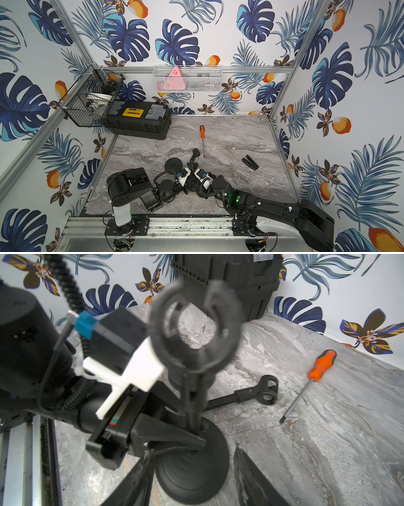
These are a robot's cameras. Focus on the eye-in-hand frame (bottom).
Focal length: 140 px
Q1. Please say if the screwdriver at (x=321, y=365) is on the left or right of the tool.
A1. To line up with the screwdriver at (x=321, y=365), the gripper must shift right.

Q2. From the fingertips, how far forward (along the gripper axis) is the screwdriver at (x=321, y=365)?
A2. The forward offset of the screwdriver at (x=321, y=365) from the gripper's fingertips along the tool axis is 251 millimetres.

